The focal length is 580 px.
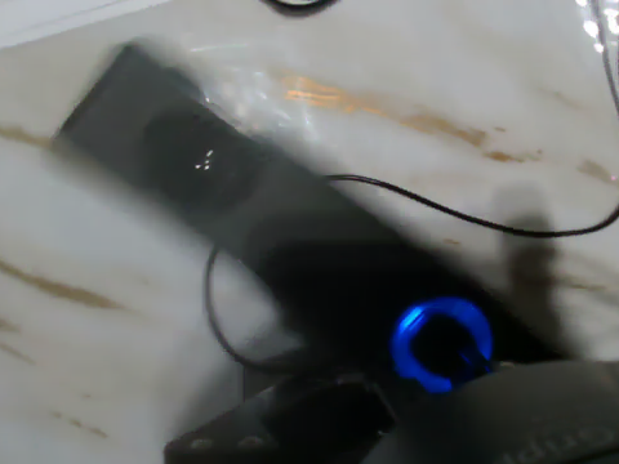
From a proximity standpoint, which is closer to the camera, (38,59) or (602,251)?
(38,59)

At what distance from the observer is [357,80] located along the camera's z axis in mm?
272

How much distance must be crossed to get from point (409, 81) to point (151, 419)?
0.20 meters

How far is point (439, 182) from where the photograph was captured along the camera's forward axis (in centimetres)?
27.8

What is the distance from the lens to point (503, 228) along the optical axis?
281 mm

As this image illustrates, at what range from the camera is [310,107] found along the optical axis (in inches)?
10.71

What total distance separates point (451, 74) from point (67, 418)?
0.24 metres

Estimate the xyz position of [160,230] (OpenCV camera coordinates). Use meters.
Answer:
(-0.069, -0.001, 0.273)

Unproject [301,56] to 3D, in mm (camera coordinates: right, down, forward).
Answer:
(-4, -81, 270)

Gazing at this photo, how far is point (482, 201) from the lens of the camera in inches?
11.01

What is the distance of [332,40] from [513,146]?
100 millimetres

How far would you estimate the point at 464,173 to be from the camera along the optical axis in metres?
0.28

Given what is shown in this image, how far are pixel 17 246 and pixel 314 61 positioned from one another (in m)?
0.16

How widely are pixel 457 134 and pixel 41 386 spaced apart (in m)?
0.23

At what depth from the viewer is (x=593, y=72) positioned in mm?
278

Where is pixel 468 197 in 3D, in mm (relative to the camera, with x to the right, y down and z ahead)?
(77, -16, 279)

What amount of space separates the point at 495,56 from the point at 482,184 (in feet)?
0.20

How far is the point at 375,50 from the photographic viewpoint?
0.27 meters

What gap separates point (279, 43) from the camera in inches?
10.60
